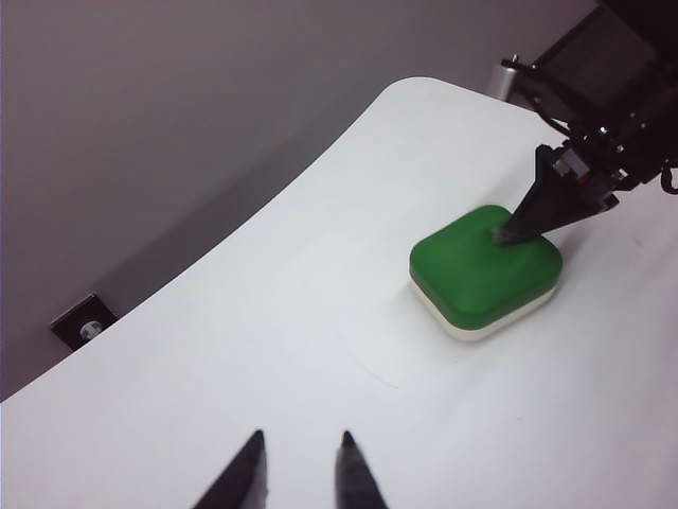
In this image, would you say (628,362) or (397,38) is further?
(397,38)

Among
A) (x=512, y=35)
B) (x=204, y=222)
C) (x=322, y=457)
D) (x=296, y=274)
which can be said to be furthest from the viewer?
(x=512, y=35)

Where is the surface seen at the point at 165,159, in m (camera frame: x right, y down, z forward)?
(-0.299, -0.158, 0.792)

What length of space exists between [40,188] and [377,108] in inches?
18.77

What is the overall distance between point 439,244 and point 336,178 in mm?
190

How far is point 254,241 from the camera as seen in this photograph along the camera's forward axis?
49.3 centimetres

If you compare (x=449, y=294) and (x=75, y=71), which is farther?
(x=75, y=71)

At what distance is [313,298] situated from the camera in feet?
1.445

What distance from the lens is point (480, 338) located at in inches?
15.56

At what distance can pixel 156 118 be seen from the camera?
2.437 ft

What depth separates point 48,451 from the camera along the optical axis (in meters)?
0.375

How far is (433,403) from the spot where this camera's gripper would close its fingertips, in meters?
0.290

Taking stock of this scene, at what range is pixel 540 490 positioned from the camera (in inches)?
12.63

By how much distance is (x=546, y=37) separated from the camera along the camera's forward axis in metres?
1.478

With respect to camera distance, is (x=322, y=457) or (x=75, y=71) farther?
(x=75, y=71)

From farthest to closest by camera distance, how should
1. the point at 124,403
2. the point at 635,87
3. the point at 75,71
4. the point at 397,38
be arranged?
the point at 397,38 → the point at 75,71 → the point at 124,403 → the point at 635,87

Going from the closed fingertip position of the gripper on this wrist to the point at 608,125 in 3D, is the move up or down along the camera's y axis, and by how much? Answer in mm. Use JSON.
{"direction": "up", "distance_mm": 122}

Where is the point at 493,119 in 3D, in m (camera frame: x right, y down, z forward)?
(0.173, -0.163, 0.577)

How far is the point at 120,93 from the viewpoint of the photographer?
683mm

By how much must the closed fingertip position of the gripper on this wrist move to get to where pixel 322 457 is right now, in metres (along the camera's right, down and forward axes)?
(-0.009, 0.108, 0.255)

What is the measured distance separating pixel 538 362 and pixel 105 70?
644 mm

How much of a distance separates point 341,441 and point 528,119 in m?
0.426

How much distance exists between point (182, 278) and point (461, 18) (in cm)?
102.3

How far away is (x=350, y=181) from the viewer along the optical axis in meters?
0.535

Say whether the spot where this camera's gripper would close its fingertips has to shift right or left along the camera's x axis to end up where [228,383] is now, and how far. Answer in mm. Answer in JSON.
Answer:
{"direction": "left", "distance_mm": 89}

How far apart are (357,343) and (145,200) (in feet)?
1.815

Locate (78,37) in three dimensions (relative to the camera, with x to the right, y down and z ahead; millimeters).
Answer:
(-341, -276, 611)
